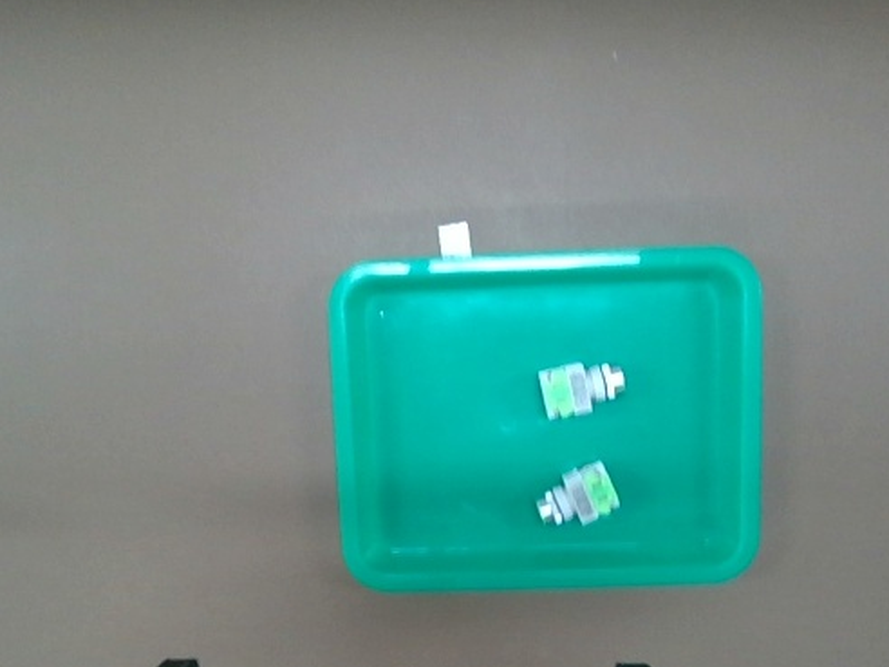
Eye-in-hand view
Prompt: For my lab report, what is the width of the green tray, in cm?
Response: 33.2 cm

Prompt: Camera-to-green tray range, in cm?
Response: 58.0 cm

